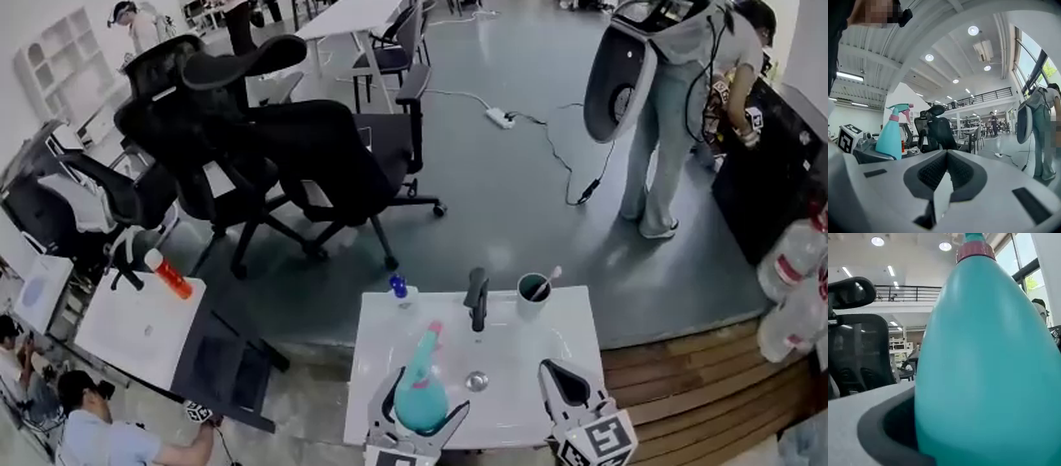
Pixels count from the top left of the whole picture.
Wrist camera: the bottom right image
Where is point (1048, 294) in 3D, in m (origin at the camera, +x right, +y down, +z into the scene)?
(2.081, -1.102, 1.873)

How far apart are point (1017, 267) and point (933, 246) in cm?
440.6

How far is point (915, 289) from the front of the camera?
5793mm

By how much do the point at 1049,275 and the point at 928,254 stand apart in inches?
220.83

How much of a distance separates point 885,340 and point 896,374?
140.3 cm

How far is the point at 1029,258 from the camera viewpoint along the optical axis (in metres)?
2.43

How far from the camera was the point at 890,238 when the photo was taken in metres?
4.72

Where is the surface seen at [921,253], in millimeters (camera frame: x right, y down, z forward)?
(-1439, -4329, 5319)

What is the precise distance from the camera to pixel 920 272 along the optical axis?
5.59m

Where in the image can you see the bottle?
(994, 381)

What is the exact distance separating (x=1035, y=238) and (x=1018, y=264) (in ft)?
3.47

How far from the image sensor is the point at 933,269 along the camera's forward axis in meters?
5.63

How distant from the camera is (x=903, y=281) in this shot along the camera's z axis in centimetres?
598.0

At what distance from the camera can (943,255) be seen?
5488 mm

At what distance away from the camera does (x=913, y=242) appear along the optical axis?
16.656 ft
